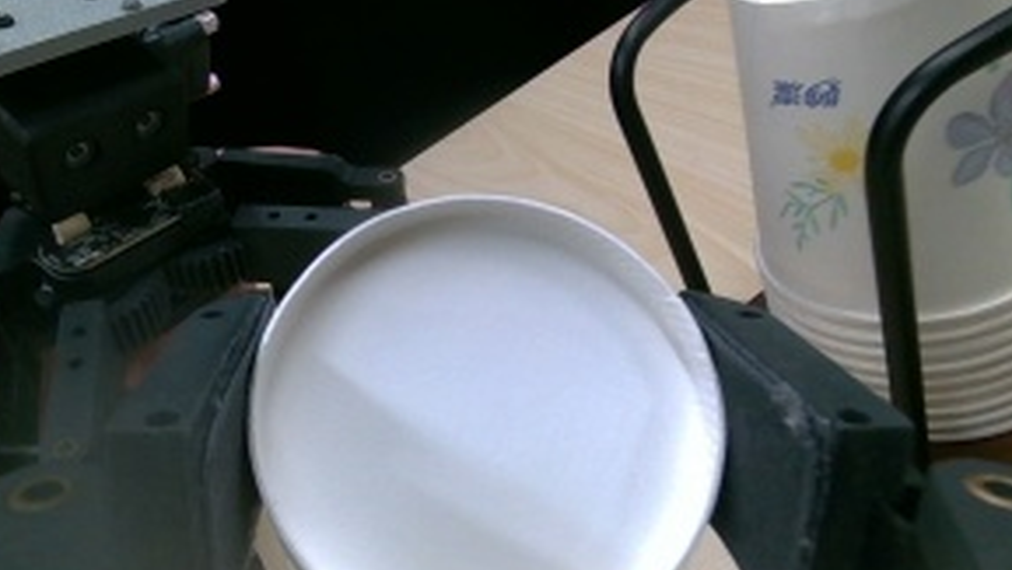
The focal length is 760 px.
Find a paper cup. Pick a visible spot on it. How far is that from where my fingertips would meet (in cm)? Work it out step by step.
Where the fingertips would meet: pixel (468, 358), depth ≈ 11.2 cm
Paper cup: pixel (488, 410), depth ≈ 8.4 cm
Forward = object depth − fingertip depth = 8.4 − 11.2 = -2.8 cm
Right of the fingertips ≈ 0.0 cm
Down from the fingertips ≈ 0.4 cm
Total distance = √(forward² + right² + down²) = √((-2.8)² + 0.0² + 0.4²) = 2.8 cm
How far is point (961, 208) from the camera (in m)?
0.157
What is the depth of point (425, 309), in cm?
8.8
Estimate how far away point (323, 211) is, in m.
0.202
